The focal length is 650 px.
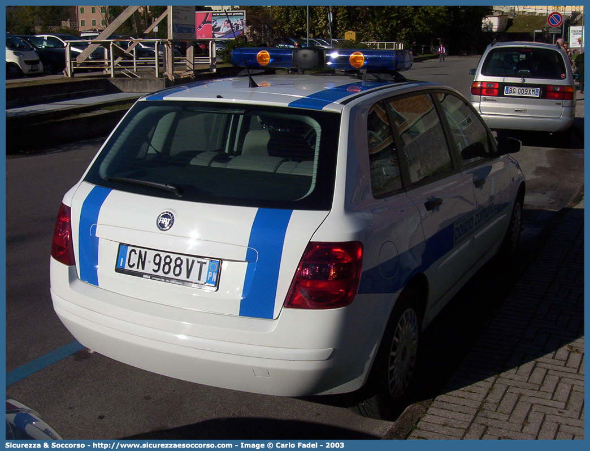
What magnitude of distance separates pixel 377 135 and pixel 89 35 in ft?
124

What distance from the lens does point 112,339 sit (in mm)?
3035

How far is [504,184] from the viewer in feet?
16.4

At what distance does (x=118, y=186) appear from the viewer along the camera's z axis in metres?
3.19

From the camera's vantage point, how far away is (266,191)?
296 centimetres

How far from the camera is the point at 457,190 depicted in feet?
12.9

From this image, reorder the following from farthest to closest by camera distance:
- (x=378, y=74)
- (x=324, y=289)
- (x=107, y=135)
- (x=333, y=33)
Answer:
(x=333, y=33) > (x=107, y=135) > (x=378, y=74) > (x=324, y=289)

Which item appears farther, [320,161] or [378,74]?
[378,74]

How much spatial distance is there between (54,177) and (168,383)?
6.67 metres

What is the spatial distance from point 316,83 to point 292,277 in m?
1.49

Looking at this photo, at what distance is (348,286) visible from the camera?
2.77m

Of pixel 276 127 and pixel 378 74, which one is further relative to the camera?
pixel 378 74

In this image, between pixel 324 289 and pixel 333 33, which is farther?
pixel 333 33

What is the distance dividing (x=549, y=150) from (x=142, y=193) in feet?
35.5

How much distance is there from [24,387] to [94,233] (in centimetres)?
114

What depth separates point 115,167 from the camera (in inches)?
132

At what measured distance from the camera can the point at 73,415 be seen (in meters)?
3.33

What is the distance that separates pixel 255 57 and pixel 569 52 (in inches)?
1089

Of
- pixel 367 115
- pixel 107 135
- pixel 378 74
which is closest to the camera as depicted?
pixel 367 115

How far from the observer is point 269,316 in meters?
2.77

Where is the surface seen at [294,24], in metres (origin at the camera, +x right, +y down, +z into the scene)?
(-0.08, -19.30, 61.94)

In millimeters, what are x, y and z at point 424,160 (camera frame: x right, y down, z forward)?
(736, -372, 3686)

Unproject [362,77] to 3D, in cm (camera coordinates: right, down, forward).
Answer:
(43, -95, 415)
